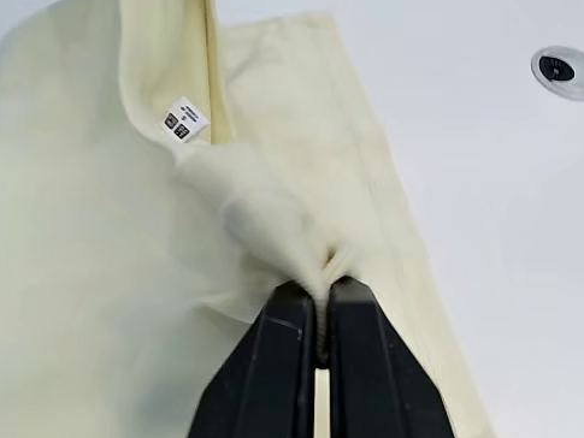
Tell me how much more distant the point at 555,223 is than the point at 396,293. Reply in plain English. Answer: How much farther the point at 555,223 is than the point at 396,293 from the camera: 1.1 inches.
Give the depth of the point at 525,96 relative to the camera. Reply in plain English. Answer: The point at 525,96 has a depth from the camera of 10.2 inches.
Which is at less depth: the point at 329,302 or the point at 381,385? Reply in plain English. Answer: Between the point at 329,302 and the point at 381,385, the one closer to the camera is the point at 381,385.
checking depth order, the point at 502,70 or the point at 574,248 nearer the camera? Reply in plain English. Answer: Between the point at 502,70 and the point at 574,248, the one closer to the camera is the point at 574,248.
